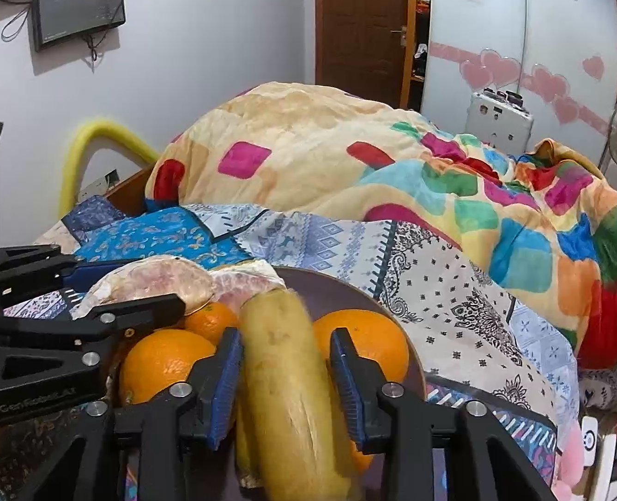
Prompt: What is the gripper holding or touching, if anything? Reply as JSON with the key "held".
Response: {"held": "long yellow object"}

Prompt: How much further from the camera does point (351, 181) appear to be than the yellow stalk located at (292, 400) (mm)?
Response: 350

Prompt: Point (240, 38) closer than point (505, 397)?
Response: No

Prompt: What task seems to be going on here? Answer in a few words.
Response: Handling food on a plate

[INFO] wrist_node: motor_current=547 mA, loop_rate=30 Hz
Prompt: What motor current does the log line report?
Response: The log line reports a motor current of 547 mA.

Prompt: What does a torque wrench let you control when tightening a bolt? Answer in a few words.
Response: How much torque is applied

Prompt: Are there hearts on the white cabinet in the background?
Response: Yes, there are pink hearts on the white cabinet.

